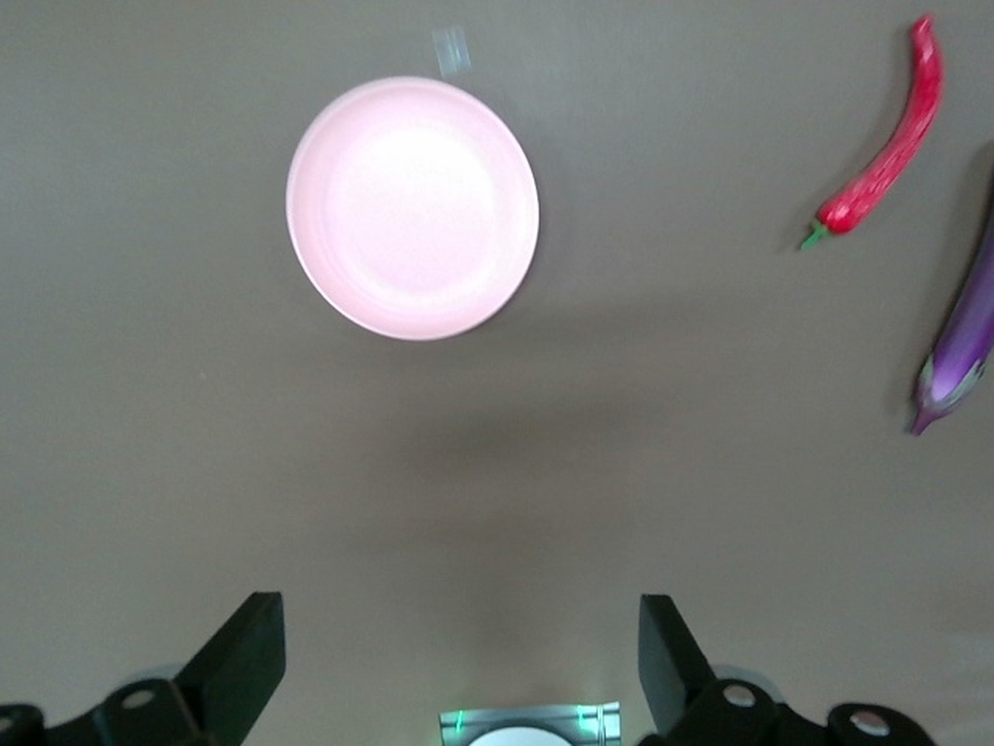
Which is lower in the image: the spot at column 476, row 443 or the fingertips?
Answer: In the image, the fingertips appear lower than the spot at column 476, row 443.
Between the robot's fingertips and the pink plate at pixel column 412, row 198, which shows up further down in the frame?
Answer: The robot's fingertips are further down in the frame.
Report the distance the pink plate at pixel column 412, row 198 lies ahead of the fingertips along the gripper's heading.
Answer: It's 33.0 cm.
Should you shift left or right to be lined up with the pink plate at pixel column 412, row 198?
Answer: The answer is left.
